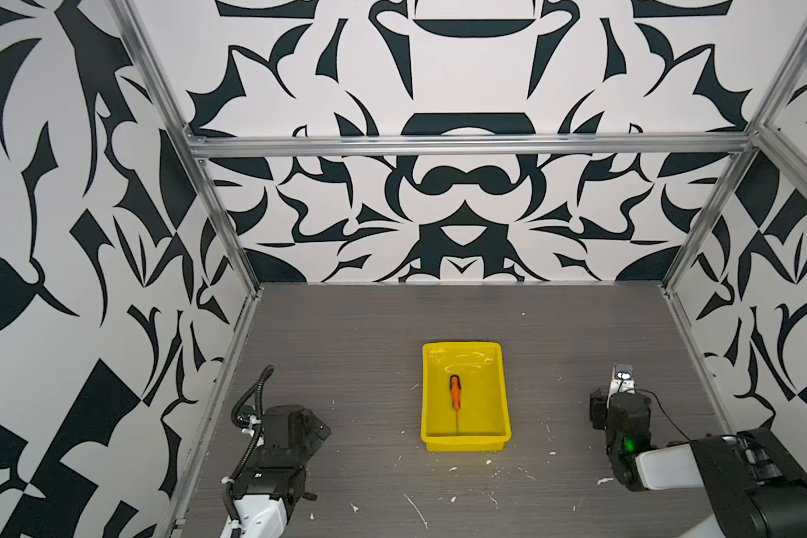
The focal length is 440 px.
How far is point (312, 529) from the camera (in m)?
0.84
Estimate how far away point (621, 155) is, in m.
0.99
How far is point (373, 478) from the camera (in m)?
0.90
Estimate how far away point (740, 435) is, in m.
0.54
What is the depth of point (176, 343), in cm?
94.6
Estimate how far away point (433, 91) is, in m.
0.89
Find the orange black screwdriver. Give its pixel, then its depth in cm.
(455, 382), 100.1 cm
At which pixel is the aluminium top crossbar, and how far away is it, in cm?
(414, 146), 96.9 cm
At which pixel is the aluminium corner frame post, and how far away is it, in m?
(154, 67), 0.824 m
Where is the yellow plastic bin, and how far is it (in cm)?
(483, 426), 96.7 cm
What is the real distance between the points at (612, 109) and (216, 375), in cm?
109.9
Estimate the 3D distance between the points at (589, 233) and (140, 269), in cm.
102.3
